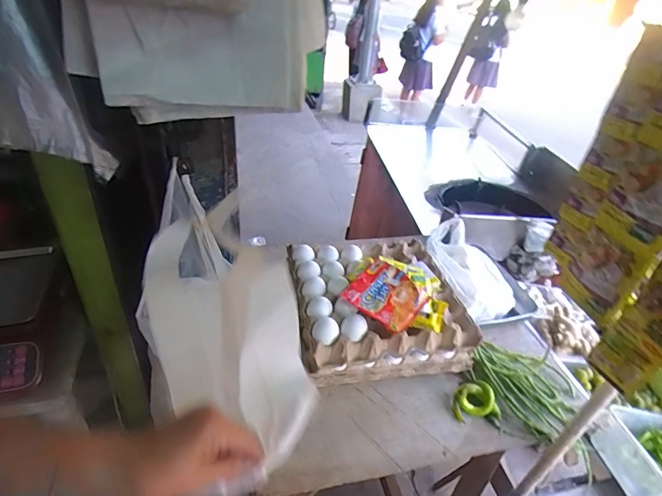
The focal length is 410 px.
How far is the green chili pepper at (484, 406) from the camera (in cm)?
69.7
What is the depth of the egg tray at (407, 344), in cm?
76.8
